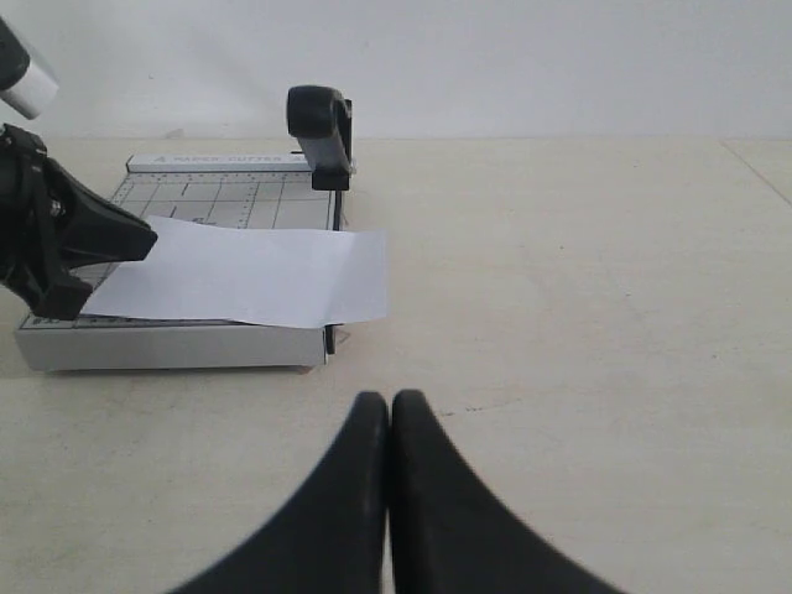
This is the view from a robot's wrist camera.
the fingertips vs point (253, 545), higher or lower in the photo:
higher
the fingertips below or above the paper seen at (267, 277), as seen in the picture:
below
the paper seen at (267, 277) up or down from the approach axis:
down
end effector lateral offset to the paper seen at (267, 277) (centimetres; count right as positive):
-7.6
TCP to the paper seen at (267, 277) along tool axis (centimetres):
27.0
